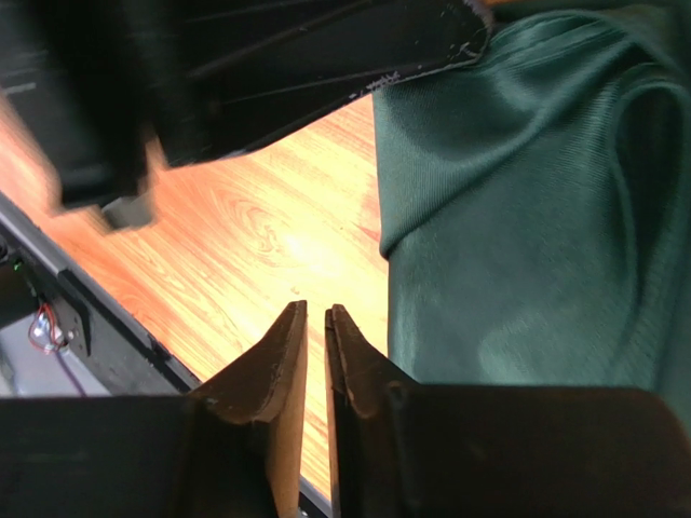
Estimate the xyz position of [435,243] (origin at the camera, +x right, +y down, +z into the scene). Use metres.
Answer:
(0.031, -0.006, 0.166)

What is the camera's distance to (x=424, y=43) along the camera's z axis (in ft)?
0.369

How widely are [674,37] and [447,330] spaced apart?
0.112 meters

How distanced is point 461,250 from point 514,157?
0.038m

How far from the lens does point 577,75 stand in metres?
0.120

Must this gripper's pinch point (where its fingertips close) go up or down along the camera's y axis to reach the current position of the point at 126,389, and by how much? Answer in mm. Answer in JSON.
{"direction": "down", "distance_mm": 110}

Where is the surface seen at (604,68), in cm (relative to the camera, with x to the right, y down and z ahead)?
(6.3, -4.7, 11.7)

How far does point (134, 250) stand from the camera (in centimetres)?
31.9

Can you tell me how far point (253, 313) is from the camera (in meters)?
0.261

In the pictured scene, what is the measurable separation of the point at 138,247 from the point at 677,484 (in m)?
0.326

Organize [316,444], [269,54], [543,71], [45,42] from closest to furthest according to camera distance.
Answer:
[45,42]
[269,54]
[543,71]
[316,444]

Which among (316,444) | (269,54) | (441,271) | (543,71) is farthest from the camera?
(316,444)

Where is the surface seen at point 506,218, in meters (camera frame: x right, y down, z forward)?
(0.050, -0.013, 0.148)

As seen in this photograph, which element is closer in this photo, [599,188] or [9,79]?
[9,79]

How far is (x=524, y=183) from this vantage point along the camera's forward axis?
5.53 inches

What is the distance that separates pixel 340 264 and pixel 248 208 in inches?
2.22

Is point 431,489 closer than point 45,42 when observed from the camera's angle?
Yes

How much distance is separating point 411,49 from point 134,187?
0.073m

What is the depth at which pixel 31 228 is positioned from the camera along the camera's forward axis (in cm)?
45.0

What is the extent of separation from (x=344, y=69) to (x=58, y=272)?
16.74 inches

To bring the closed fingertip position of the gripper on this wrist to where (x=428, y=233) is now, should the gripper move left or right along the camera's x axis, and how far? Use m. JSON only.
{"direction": "right", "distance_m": 0.039}

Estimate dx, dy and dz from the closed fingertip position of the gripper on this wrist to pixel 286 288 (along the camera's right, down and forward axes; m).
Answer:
(-0.020, -0.002, 0.084)

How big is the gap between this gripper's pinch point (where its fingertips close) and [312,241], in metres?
0.064

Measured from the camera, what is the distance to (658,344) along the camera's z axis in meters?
0.140

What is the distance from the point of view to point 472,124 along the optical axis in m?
0.141

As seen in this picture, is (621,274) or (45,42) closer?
(45,42)

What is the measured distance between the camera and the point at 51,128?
0.069 m
